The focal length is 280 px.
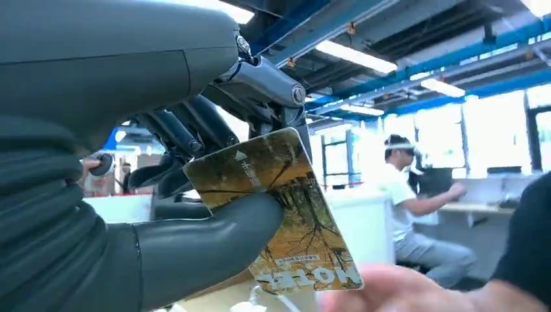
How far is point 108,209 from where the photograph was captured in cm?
143.9

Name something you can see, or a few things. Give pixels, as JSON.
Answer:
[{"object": "card", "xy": [288, 216]}]
